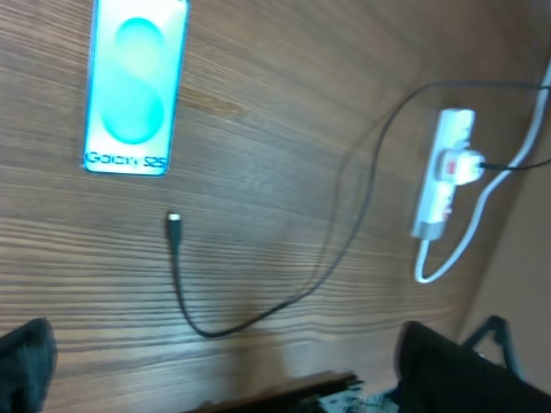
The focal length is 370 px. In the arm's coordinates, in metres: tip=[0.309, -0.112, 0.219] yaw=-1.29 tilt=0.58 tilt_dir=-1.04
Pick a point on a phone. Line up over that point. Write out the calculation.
Phone: at (140, 26)
Going straight down, the gripper lands at: (64, 167)
Gap right in the picture ~ 0.063 m
Gap up in the picture ~ 0.103 m
Picture right, in the arm's axes = (cos(yaw), sin(yaw)) = (cos(-1.29), sin(-1.29)) = (0.277, -0.961)
Picture up, in the arm's axes = (-sin(yaw), cos(yaw)) = (0.961, 0.277)
Move = gap right * picture right + gap up * picture up = 0.063 * (0.277, -0.961) + 0.103 * (0.961, 0.277) = (0.116, -0.032) m
Goal = tip + move = (0.309, -0.112) + (0.116, -0.032) = (0.425, -0.144) m
Distance to move = sqrt(0.116**2 + (-0.032)**2) = 0.120 m
Lined up to begin with (within 0.02 m)? 0.120 >= 0.02, so no
